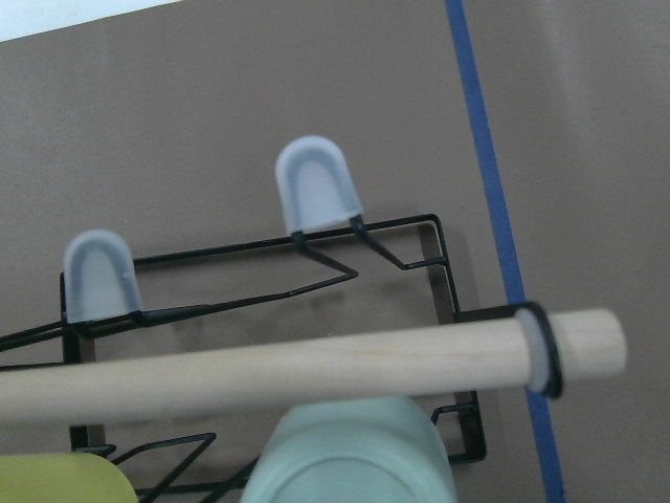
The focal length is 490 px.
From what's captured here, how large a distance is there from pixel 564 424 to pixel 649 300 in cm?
8.2

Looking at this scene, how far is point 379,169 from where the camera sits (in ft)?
0.961

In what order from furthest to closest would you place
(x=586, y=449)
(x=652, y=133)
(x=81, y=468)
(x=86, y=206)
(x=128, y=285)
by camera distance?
(x=86, y=206)
(x=652, y=133)
(x=586, y=449)
(x=81, y=468)
(x=128, y=285)

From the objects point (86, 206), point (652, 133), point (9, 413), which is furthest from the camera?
point (86, 206)

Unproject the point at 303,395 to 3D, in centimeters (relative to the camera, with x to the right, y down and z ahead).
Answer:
(-0.7, 3.0, 10.3)

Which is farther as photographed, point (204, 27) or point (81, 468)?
point (204, 27)

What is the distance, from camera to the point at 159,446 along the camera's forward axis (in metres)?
0.283

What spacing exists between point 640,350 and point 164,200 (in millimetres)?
288

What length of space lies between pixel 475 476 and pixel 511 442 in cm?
2.6

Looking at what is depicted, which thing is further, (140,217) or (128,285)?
(140,217)

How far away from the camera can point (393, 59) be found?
0.303 metres

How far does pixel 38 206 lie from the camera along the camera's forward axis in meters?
0.319

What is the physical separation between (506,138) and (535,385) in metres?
0.220

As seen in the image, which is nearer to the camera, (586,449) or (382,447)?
(382,447)

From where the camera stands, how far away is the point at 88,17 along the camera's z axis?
1.107ft

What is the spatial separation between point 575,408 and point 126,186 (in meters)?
0.296

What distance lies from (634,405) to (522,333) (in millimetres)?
210

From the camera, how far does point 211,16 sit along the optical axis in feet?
1.063

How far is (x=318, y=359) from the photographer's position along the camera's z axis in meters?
0.102

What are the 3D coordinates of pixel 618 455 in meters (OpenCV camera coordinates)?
(0.148, 0.105, 0.253)

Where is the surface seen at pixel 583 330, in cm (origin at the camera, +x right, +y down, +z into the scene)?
(4.9, 1.5, 9.5)

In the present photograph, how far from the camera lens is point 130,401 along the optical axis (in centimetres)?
10.6

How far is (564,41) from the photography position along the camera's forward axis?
290 millimetres
